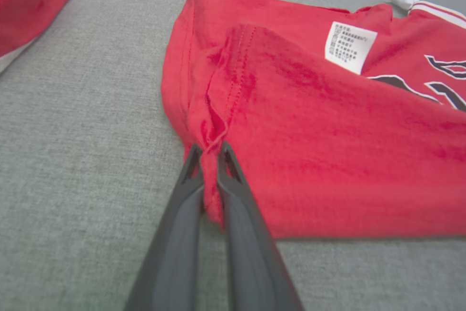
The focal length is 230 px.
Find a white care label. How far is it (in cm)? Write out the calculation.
Position in the image: (350, 41)
Opposite edges: (327, 36), (367, 53)
Apparent size = sqrt((367 - 327)^2 + (53 - 36)^2) = 43 px
Actual size ≈ 2.6 cm
Distance = focal length * actual size / apparent size = 230 * 2.6 / 43 = 13.9 cm
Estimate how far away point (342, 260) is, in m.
0.100
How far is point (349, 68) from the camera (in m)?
0.141
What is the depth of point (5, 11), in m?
0.133
